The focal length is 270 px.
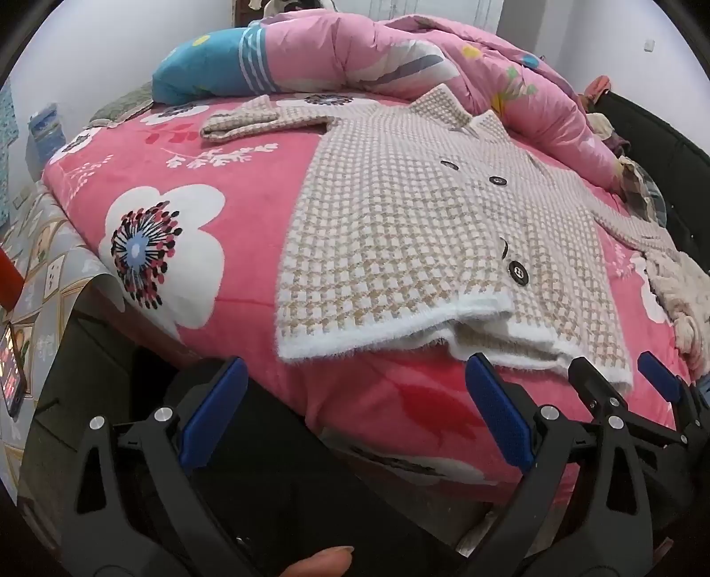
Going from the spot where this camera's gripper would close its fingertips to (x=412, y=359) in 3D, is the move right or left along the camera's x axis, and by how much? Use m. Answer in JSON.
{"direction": "right", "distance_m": 0.042}

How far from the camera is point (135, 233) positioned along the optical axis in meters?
0.240

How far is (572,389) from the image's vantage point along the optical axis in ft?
0.579

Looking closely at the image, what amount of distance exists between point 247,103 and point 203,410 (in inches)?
22.39

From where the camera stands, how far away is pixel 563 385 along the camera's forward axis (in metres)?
0.180

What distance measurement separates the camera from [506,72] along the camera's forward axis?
0.491 metres

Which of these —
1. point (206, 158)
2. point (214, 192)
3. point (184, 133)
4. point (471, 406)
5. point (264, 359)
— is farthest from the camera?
point (184, 133)

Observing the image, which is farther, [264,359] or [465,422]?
[264,359]

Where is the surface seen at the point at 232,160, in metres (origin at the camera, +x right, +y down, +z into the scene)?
(-0.178, -0.175, 0.336)

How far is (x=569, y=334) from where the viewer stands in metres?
0.193

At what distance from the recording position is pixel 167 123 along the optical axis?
463 mm

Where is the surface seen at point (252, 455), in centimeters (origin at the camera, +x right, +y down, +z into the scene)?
(-8.0, 13.3, 16.8)

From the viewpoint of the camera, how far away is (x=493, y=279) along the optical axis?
0.191 metres

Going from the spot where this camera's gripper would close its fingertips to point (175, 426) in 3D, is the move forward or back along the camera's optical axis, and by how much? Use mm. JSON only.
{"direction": "back", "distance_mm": 72}

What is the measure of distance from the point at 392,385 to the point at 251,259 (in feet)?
0.532

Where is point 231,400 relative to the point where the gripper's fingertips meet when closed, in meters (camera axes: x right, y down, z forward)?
(-0.047, 0.009, -0.043)

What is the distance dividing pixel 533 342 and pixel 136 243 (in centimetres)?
41.1

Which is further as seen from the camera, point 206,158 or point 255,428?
point 206,158

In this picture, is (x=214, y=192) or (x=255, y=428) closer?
(x=255, y=428)

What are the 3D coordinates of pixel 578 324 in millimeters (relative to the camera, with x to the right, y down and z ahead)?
(216, 40, 199)

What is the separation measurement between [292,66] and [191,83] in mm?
315

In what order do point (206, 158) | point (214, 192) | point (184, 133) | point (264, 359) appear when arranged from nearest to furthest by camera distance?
point (264, 359)
point (214, 192)
point (206, 158)
point (184, 133)

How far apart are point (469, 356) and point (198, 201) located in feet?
1.057

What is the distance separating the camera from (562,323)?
202 mm

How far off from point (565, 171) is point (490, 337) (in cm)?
55.2

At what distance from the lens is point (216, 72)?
508 mm

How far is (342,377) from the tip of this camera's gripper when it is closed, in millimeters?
81
